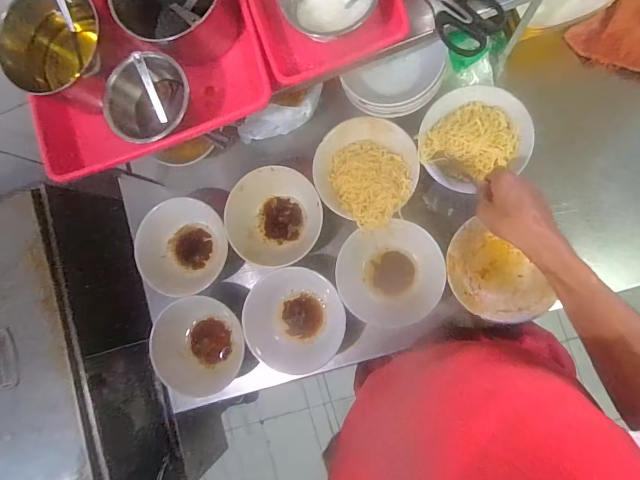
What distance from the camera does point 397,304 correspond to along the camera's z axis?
0.580 m

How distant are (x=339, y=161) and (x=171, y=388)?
478 millimetres

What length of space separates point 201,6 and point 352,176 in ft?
0.949

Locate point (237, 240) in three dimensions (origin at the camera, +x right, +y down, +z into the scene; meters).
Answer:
(-0.133, 0.001, 0.618)

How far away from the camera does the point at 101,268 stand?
2.556 ft

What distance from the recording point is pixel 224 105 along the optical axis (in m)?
0.505

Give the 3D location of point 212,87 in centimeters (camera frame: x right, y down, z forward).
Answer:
(-14.4, -20.8, 51.8)

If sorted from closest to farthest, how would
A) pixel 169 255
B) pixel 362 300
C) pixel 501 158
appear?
pixel 501 158
pixel 362 300
pixel 169 255

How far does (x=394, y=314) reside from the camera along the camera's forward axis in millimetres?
582

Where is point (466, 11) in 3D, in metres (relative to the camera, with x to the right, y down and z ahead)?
(0.181, -0.282, 0.446)

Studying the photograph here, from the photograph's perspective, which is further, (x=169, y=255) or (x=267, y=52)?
(x=169, y=255)

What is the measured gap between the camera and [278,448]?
4.730 ft

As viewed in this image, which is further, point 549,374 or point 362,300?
point 362,300

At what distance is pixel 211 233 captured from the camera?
64.7 cm

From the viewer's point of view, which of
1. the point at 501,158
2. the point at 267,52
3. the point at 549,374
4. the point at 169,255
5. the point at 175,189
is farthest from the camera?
the point at 175,189

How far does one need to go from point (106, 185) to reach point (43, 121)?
283 millimetres

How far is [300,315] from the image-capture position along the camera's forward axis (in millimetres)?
602

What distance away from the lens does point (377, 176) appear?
0.561 m

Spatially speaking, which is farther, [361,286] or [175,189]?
[175,189]

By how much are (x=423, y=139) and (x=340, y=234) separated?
0.200 m

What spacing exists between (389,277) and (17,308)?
0.708 m

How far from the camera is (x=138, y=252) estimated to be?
24.86 inches

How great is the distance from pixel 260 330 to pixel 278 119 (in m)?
0.332
